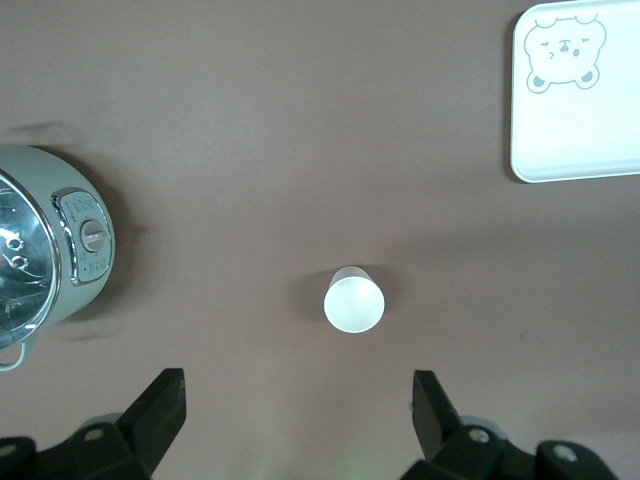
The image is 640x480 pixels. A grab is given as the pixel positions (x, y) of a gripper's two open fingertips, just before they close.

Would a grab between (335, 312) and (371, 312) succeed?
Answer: No

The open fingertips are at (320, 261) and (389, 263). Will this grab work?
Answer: No

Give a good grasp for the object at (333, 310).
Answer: [[319, 301], [386, 291]]

